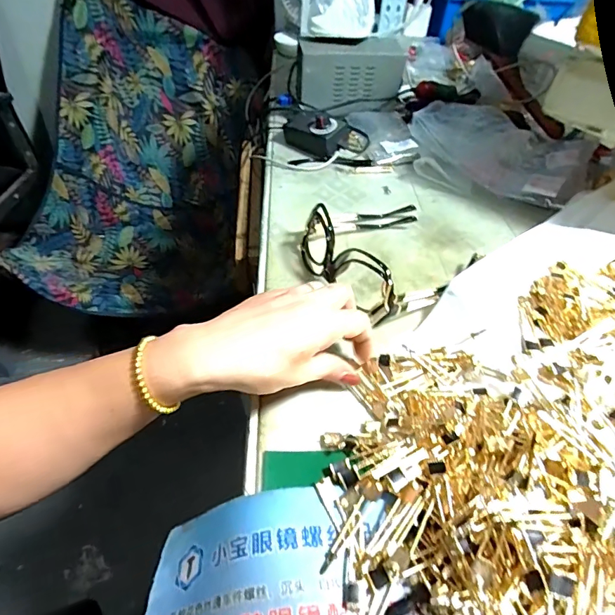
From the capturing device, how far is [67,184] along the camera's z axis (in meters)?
1.085

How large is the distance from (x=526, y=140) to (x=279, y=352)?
593mm

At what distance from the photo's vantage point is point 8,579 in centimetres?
92.3

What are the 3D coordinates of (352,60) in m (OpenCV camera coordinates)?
(0.068, -0.370, 0.650)

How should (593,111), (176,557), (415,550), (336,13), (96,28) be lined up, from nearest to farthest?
(415,550)
(176,557)
(593,111)
(336,13)
(96,28)

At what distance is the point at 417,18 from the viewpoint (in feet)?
3.109

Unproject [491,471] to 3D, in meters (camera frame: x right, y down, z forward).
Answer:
(0.118, 0.105, 0.277)

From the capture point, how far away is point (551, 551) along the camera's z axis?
0.780 feet

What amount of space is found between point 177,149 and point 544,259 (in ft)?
3.439

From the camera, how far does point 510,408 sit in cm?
31.8

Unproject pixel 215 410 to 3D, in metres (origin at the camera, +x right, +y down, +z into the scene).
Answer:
(-0.258, 0.287, 1.210)

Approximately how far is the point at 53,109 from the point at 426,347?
1.248m

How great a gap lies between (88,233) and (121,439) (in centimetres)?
94.2

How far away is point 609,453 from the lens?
28.0 cm

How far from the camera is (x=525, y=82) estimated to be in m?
0.731

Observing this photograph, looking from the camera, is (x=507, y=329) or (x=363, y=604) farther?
(x=507, y=329)

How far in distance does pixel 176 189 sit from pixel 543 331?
1.079 m

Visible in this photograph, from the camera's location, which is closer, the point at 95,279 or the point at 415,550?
the point at 415,550

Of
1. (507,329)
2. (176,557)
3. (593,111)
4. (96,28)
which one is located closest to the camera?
(176,557)

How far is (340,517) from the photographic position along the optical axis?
28.5 centimetres

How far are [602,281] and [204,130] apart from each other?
3.472 ft

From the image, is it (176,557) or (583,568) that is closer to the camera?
(583,568)

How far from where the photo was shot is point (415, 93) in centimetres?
71.0
